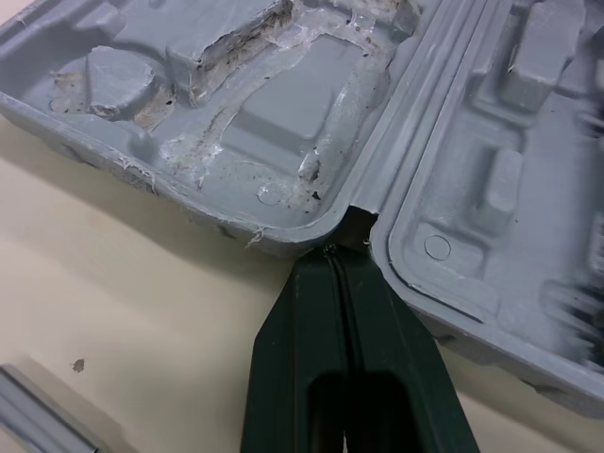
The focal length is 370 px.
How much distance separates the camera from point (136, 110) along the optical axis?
11.4 cm

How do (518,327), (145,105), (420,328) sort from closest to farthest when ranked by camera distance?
(420,328), (518,327), (145,105)

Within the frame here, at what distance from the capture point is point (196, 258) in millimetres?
110

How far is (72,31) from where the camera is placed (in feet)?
0.387

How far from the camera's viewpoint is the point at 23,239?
0.115 metres

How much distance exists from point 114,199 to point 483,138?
121 millimetres

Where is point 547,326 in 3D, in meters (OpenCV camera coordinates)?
(0.062, 0.025, 0.092)

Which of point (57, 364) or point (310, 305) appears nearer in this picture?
point (310, 305)

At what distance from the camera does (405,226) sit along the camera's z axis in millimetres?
87

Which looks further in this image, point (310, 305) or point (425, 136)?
point (425, 136)

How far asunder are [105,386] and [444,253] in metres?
0.095

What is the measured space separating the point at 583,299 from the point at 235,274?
9.4cm

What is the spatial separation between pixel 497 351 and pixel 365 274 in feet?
0.102

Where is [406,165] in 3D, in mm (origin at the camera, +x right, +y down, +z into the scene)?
(28, -16, 96)

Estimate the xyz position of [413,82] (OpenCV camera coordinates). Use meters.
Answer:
(0.035, -0.044, 0.113)

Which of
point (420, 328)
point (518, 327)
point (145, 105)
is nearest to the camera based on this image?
point (420, 328)

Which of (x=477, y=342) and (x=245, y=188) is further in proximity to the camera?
(x=245, y=188)

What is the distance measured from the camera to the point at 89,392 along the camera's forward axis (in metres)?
0.095

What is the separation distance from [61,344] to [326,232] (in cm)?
8.0

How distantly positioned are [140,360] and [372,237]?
70 millimetres

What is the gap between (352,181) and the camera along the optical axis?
0.297 ft

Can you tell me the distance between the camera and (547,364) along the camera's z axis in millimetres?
71

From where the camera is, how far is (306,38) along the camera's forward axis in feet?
0.447
